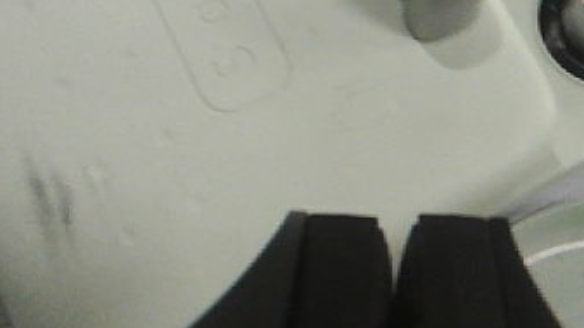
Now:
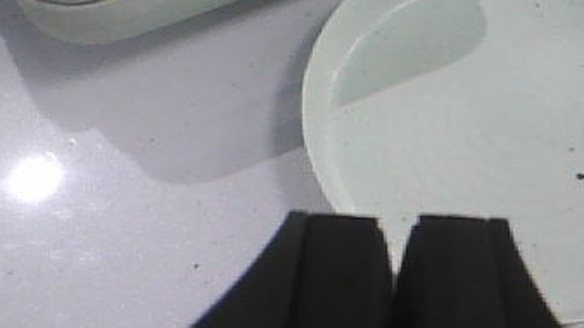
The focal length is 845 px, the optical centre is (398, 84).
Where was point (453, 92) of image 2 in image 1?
out of view
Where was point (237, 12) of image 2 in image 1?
hidden
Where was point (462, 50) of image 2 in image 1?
out of view
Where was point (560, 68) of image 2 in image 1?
out of view
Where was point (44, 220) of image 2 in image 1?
out of view
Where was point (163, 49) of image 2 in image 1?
out of view
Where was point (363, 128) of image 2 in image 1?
out of view
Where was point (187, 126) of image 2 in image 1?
out of view
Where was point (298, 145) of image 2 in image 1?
out of view
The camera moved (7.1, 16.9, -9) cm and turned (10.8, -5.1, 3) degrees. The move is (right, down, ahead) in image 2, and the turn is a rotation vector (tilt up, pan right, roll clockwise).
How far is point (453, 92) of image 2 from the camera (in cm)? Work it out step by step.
Same point in image 1: out of view, so can't triangulate
Depth: about 37.3 cm
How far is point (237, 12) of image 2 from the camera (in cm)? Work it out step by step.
Same point in image 1: hidden, so can't triangulate
Depth: about 39.6 cm
